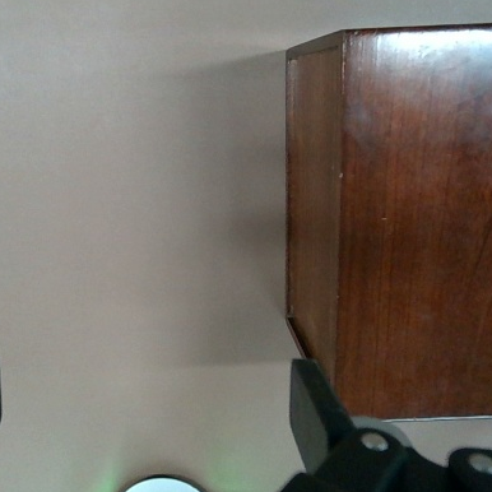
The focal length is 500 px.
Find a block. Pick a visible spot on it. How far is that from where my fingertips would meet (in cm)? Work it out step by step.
Where the fingertips would meet: at (145, 384), depth ~ 16.4 cm
Block: at (434, 135), depth ~ 39.2 cm
Ahead = object depth - fingertip depth = 39.2 - 16.4 = 22.8 cm
Right of the fingertips ~ 21.6 cm
Down from the fingertips ~ -11.2 cm
Straight-line distance = sqrt(ahead**2 + right**2 + down**2) = sqrt(22.8**2 + 21.6**2 + (-11.2)**2) = 33.3 cm
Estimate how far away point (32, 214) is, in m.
0.632
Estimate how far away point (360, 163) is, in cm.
39.8
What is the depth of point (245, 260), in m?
0.641
